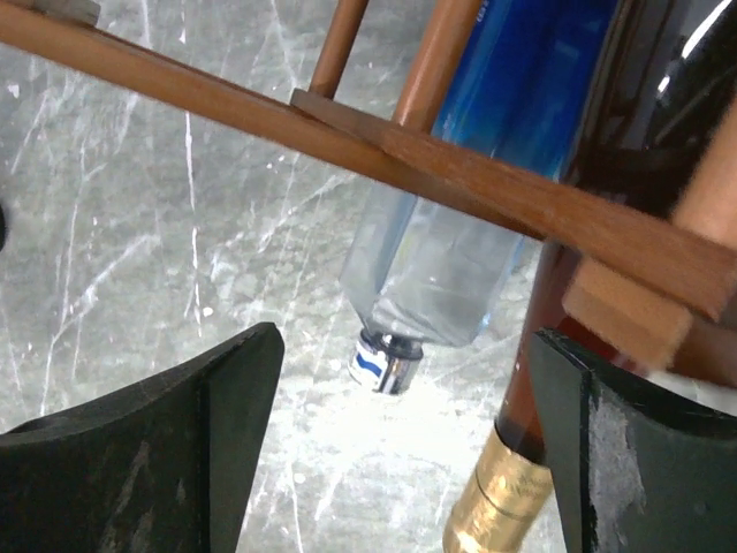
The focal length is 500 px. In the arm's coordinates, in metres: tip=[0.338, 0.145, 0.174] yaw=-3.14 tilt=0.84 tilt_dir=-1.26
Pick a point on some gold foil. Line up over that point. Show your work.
Gold foil: pixel (507, 490)
Spot straight below the gripper: (472, 300)
Offset right in the image ≈ 0.027 m
Offset up in the image ≈ -0.057 m
Image right, in the arm's axes = (cos(yaw), sin(yaw)) = (cos(-3.14), sin(-3.14)) = (-1.000, -0.002)
Image up, in the arm's axes = (-sin(yaw), cos(yaw)) = (0.002, -1.000)
Move = offset right * image right + offset up * image up = 0.027 * (-1.000, -0.002) + (-0.057) * (0.002, -1.000) = (-0.027, 0.057) m
Goal = tip + move = (0.338, 0.145) + (-0.027, 0.057) = (0.311, 0.202) m
Length of the move = sqrt((-0.027)^2 + 0.057^2) = 0.063 m
Already lined up (within 0.02 m)? 0.063 >= 0.02, so no
